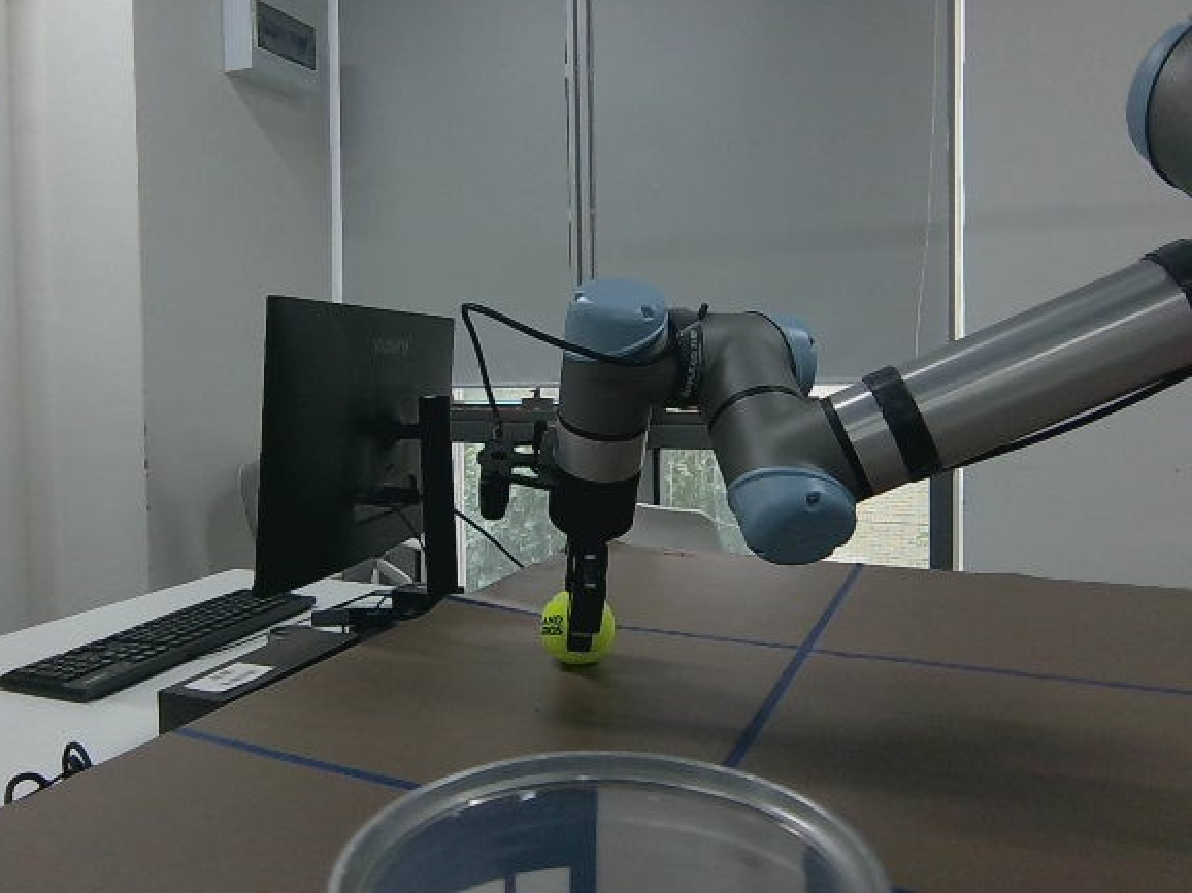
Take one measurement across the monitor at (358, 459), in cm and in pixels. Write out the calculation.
Actual span ≈ 31.0 cm
Edge pixels: (356, 564), (362, 308)
Span in the image = sqrt((362 - 356)^2 + (564 - 308)^2) = 256 px
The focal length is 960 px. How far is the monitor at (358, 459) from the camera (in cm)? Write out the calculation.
Distance from the camera = focal length * actual span / span in the image = 960 * 31.0 / 256 = 116.2 cm
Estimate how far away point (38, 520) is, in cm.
238.4
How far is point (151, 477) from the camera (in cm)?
226.8
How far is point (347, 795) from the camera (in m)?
0.616
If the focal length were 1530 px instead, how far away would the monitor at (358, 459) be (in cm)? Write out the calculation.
Distance from the camera = focal length * actual span / span in the image = 1530 * 31.0 / 256 = 185.3 cm
